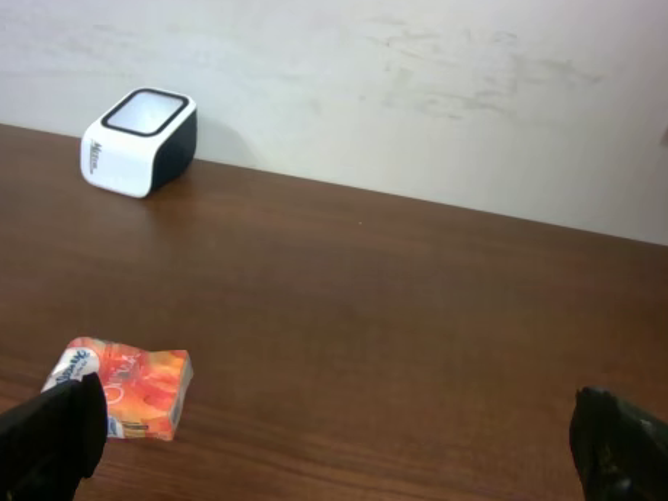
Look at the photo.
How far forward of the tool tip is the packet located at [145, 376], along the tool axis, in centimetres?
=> 14.4 cm
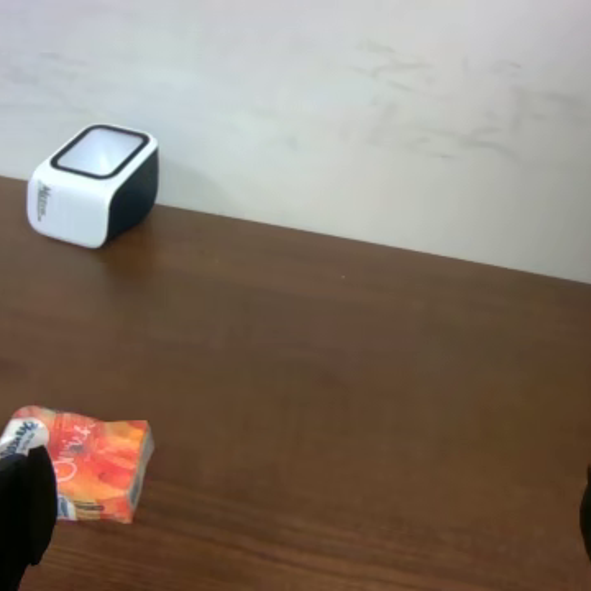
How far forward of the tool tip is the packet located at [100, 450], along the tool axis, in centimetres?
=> 14.4 cm
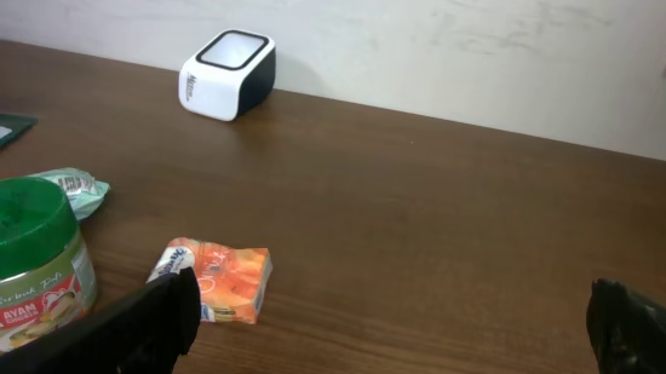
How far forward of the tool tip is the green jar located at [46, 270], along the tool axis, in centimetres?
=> 9.6 cm
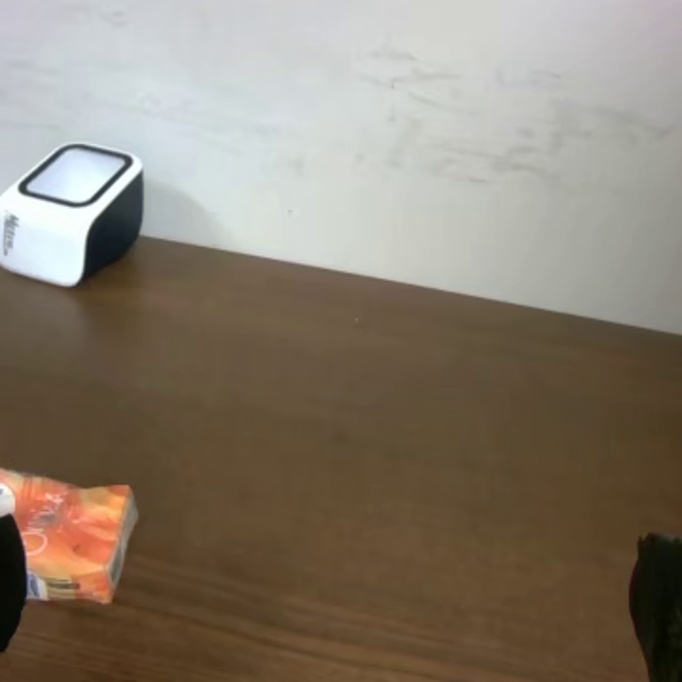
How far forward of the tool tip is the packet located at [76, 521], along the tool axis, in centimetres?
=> 14.3 cm
